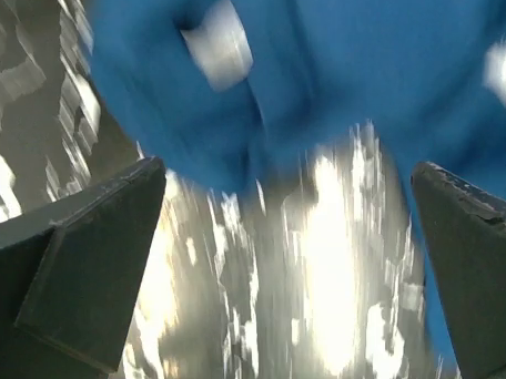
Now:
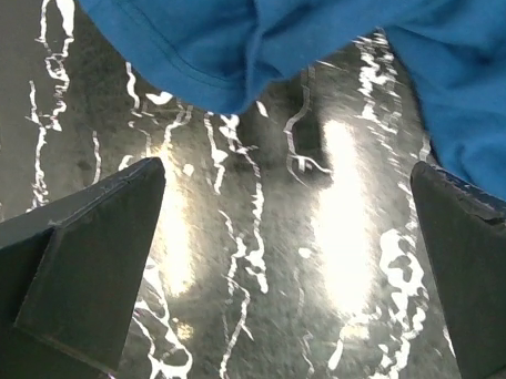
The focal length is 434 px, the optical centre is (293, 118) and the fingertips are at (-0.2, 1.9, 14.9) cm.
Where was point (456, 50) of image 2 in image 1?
[439, 150]
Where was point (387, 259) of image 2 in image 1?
[372, 329]
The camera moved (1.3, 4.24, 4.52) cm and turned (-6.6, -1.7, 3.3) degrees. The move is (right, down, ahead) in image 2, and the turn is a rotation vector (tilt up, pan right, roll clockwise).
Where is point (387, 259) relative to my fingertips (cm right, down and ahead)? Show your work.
In image 1: (372, 329)
Lens distortion: small
Without the rotation = (372, 329) rotated by (6.6, 1.7, -3.3) degrees = (392, 266)
Parallax in y = 266 - 259 = 7 px, too small to triangulate
Estimated depth ≈ 28.0 cm
Right of the camera = (x - centre x) · depth / focal length = (387 - 293) · 28.0 / 434 = 6.1 cm
Down from the camera = (y - centre y) · depth / focal length = (259 - 118) · 28.0 / 434 = 9.1 cm
Offset = (right, down, depth) - fingertips = (6.1, 9.1, 28.0) - (-0.2, 1.9, 14.9) = (6.3, 7.2, 13.1) cm
Between the fingers? no
